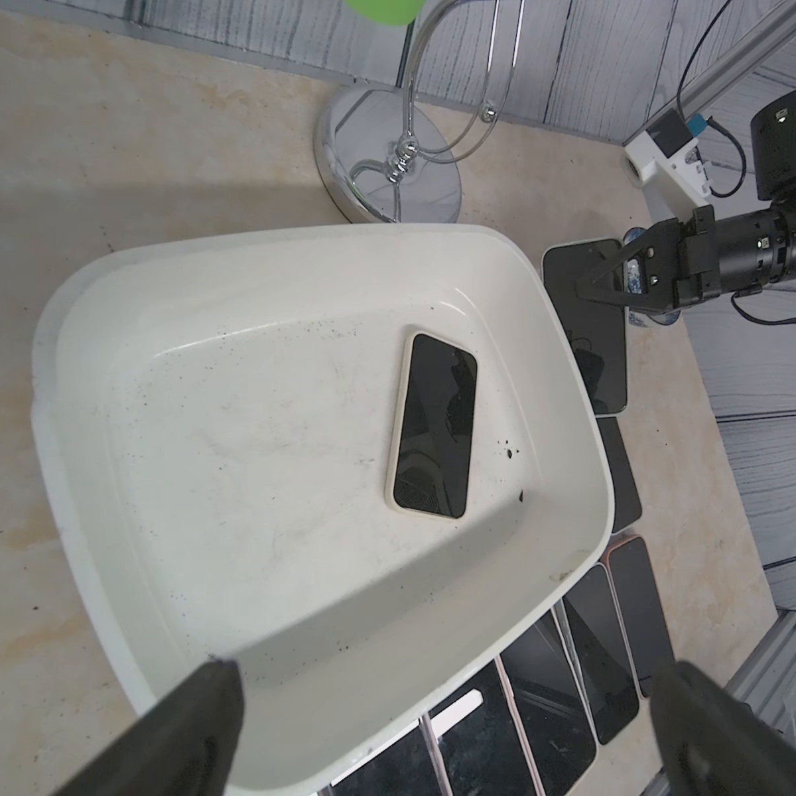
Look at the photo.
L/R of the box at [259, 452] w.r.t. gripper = left
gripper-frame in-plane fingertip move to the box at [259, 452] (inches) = 4.6 left, then 2.9 down
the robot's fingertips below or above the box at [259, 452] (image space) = below
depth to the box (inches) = 12.2
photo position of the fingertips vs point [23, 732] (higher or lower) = higher
